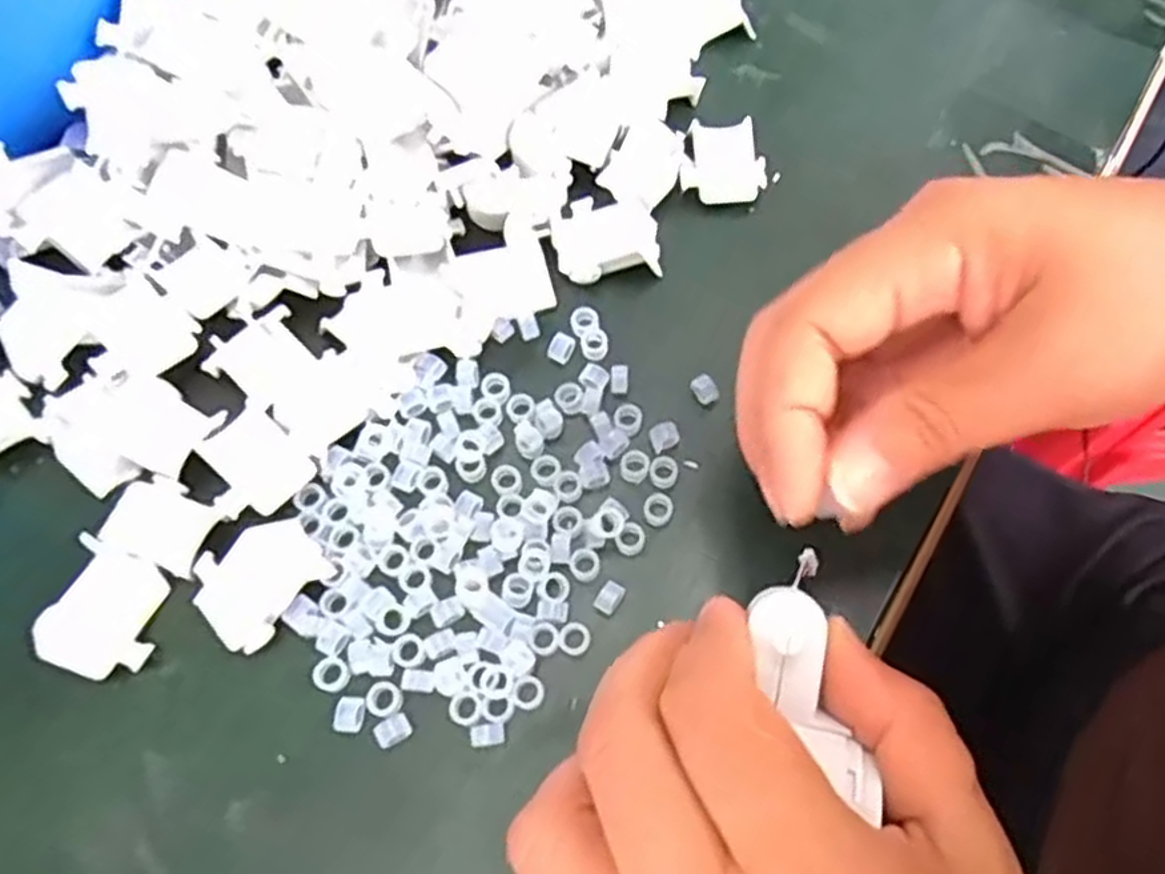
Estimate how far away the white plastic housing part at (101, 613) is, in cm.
23.9
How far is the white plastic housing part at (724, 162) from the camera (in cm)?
31.0
